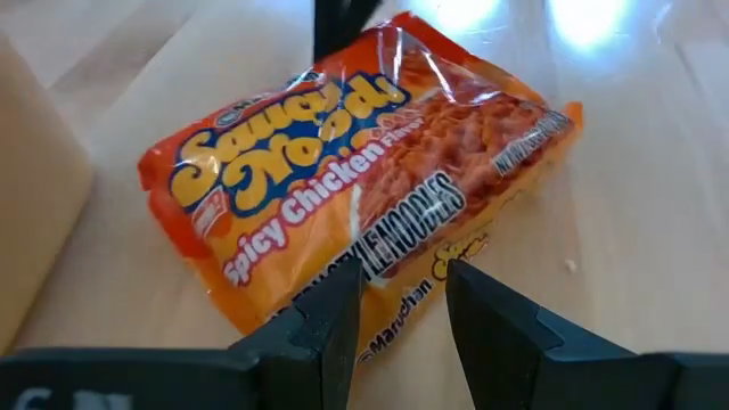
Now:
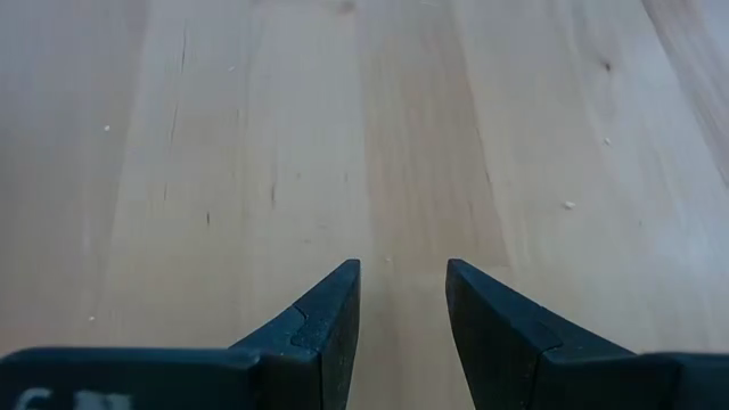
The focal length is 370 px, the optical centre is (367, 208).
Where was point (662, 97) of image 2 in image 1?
out of view
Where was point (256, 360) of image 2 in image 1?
on the gripper
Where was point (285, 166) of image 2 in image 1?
hidden
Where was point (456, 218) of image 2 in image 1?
hidden
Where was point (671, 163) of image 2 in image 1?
out of view
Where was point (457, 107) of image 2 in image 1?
[565, 245]
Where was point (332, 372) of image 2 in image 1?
on the gripper
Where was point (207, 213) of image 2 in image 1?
hidden
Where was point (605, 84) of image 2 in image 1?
out of view
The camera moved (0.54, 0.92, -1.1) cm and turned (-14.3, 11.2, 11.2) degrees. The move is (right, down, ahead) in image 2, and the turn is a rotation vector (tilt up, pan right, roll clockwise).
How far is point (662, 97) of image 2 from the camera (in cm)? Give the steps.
Match in image 1: out of view, so can't triangulate
Estimated depth: about 15.8 cm
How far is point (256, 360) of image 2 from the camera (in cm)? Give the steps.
Match in image 1: it moves with the camera, so can't triangulate
Estimated depth: about 3.5 cm
